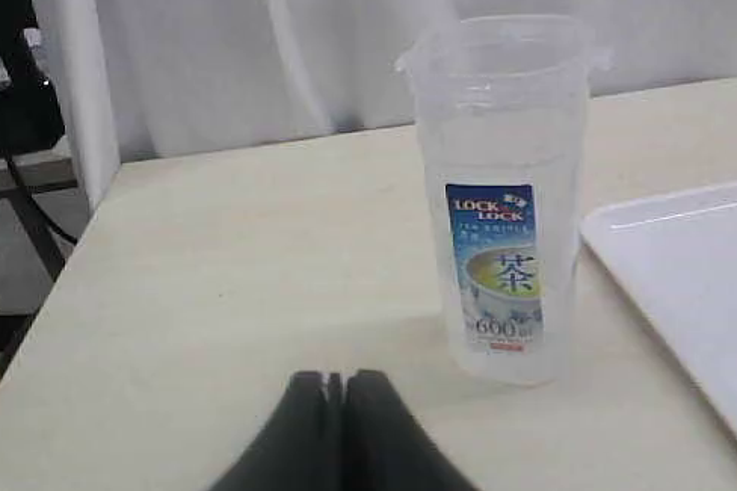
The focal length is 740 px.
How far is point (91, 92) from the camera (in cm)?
61.4
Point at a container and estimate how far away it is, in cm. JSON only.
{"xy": [497, 83], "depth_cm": 28.9}
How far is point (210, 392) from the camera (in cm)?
41.0
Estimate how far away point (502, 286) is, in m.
0.34
